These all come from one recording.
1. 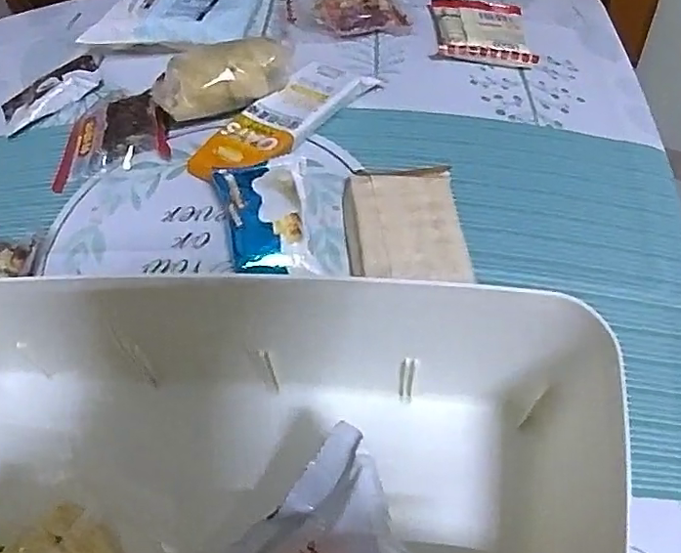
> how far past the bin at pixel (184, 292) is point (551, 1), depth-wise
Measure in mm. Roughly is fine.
243 mm
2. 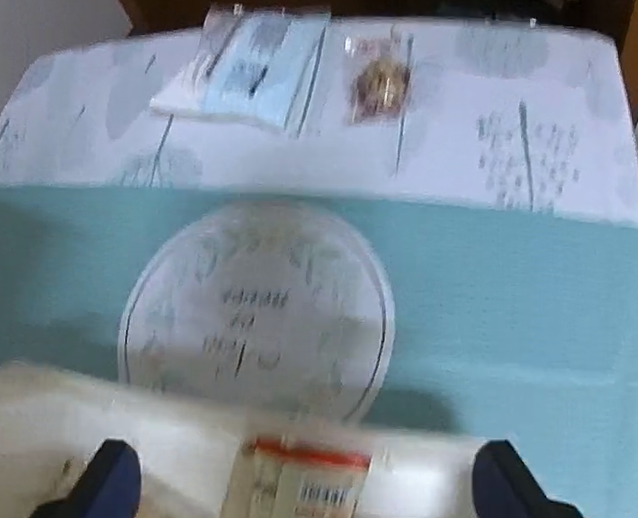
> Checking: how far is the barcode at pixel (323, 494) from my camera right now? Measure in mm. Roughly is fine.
293 mm
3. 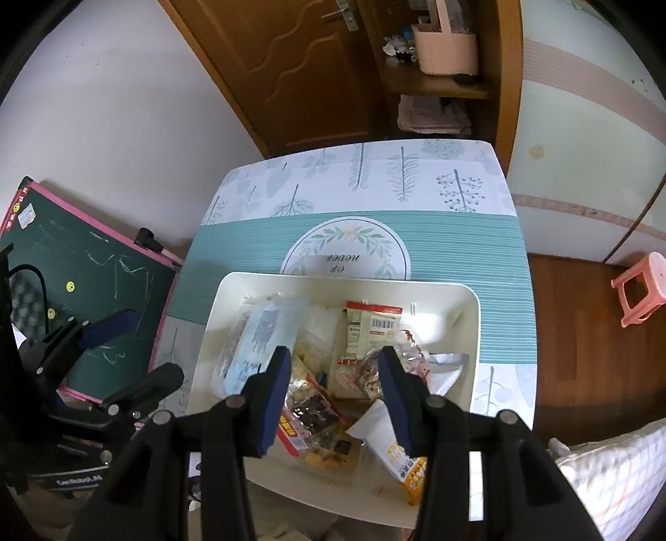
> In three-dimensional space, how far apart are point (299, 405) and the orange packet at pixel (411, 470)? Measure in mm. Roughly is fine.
140 mm
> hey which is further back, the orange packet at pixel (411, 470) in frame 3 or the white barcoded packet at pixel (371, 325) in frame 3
the white barcoded packet
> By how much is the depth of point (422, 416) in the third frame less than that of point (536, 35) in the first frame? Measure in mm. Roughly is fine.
355 mm
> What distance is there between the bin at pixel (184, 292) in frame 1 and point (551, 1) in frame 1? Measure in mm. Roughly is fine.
424 mm
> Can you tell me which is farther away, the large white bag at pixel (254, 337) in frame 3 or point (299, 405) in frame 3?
the large white bag at pixel (254, 337) in frame 3
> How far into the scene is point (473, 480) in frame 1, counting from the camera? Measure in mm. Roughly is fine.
244 mm
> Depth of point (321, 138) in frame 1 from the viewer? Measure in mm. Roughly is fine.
362 mm
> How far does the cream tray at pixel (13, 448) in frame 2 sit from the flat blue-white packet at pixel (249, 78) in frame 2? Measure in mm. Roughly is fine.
350 mm
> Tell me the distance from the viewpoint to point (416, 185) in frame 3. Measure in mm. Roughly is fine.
402 mm
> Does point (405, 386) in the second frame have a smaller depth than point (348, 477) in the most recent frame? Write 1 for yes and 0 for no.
0
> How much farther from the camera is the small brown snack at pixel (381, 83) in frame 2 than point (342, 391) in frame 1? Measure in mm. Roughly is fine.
164 mm
